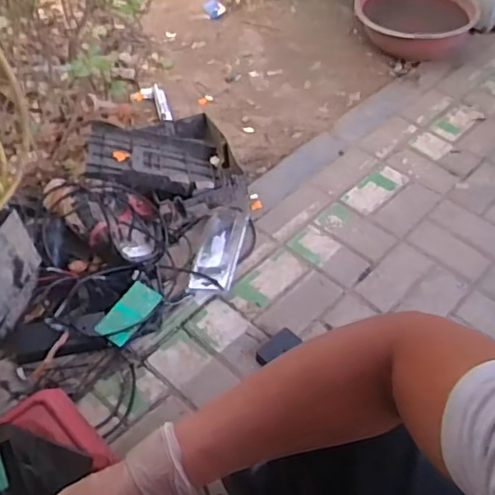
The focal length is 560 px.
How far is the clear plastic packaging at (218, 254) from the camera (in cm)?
126.1
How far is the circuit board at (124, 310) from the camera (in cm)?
112.9
